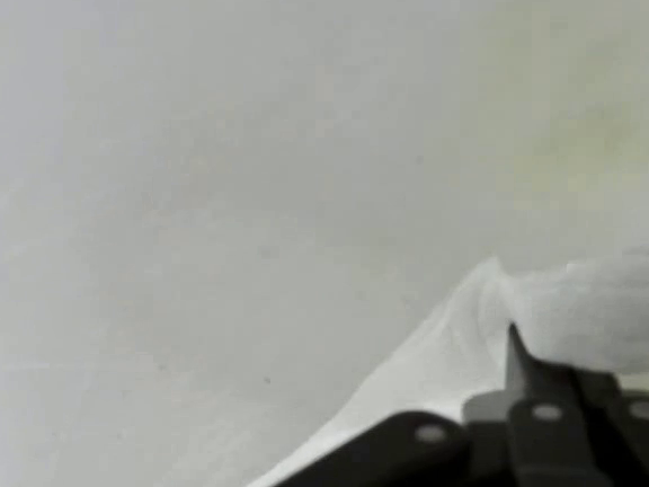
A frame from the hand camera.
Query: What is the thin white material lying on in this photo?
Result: A pale, flat surface
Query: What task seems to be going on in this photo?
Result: Wiping or handling a white cloth or tissue
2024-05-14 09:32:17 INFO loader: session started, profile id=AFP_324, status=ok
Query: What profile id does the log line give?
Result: AFP_324
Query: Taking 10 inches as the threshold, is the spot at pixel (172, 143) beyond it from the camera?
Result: no
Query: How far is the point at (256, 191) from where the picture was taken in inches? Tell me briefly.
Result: Approximately 7.5 inches.
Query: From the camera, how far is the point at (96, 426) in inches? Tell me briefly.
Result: About 8.5 inches.
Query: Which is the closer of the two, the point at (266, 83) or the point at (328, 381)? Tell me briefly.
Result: It looks like the point at (266, 83) is nearer.
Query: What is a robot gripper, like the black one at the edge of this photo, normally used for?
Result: It is used for grasping and moving objects.
